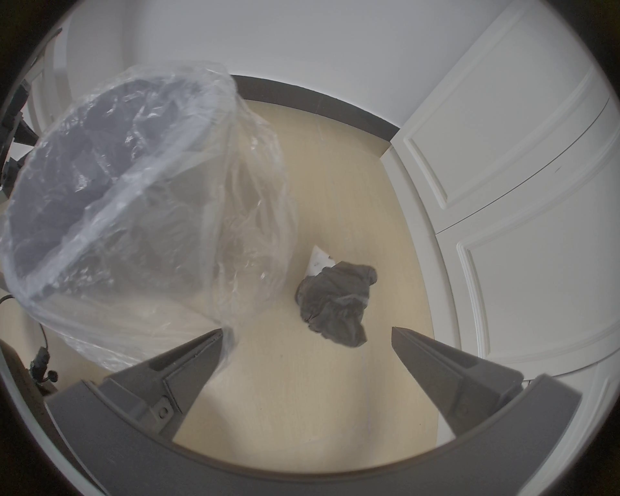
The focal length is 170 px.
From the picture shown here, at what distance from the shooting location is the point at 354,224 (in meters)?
0.416

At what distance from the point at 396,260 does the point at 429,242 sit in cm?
12.2

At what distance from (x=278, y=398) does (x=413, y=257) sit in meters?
0.488

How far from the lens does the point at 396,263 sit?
0.421 metres

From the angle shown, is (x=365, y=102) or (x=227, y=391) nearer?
(x=227, y=391)

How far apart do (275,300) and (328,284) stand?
143 millimetres

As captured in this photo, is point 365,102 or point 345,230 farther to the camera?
point 365,102

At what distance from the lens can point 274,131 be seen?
17.86 inches

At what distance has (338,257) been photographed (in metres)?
0.362

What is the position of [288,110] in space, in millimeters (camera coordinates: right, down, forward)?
(-86, -543, 537)

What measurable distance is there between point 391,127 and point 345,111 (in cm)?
25.7

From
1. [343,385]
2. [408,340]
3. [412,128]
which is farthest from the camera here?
[412,128]

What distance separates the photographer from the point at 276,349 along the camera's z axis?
250mm

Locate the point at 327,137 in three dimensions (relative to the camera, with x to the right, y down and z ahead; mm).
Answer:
(62, -408, 538)

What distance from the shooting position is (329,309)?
16.7 centimetres

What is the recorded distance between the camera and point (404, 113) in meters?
0.575

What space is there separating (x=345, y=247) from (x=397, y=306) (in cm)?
19.7

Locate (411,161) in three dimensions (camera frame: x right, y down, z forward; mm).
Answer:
(326, -280, 450)

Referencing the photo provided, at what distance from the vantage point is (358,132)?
647 millimetres

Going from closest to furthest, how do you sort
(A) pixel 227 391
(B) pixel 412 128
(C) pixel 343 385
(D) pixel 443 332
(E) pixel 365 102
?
(A) pixel 227 391, (C) pixel 343 385, (D) pixel 443 332, (B) pixel 412 128, (E) pixel 365 102

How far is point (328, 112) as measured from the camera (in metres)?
0.584

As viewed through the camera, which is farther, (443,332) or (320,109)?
(320,109)

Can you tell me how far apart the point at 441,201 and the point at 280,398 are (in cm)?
57.3
